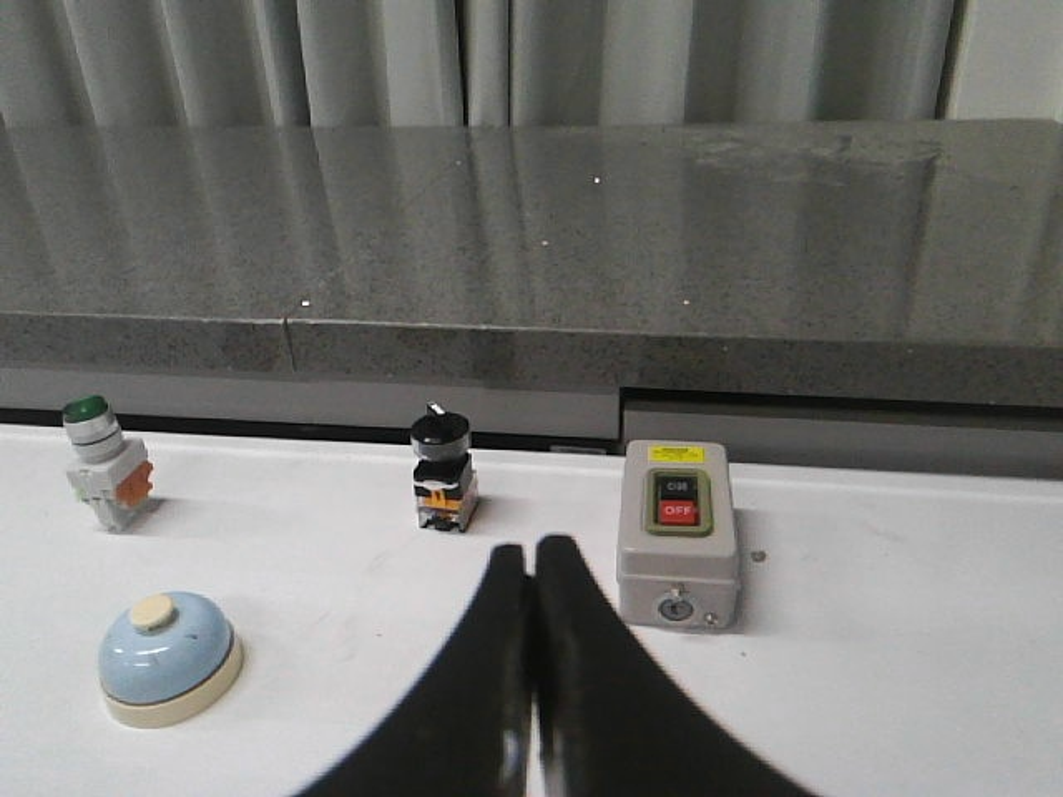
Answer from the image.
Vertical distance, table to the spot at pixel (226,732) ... 0 mm
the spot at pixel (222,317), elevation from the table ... 96 mm
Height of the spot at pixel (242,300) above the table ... 96 mm
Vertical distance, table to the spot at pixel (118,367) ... 49 mm
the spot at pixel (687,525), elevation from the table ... 52 mm
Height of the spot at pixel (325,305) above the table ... 95 mm
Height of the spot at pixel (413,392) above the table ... 40 mm
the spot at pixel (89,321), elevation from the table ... 90 mm
